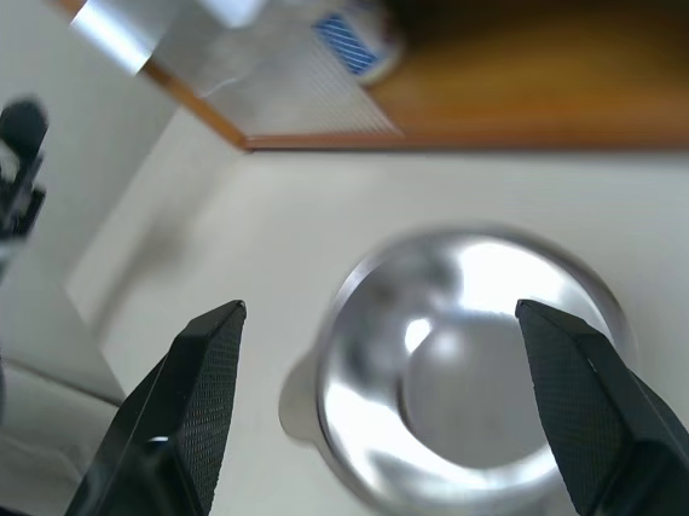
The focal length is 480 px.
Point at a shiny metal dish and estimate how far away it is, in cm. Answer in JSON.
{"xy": [429, 417], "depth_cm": 22.1}
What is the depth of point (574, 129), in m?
0.222
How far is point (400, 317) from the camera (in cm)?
23.8
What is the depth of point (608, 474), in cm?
7.4
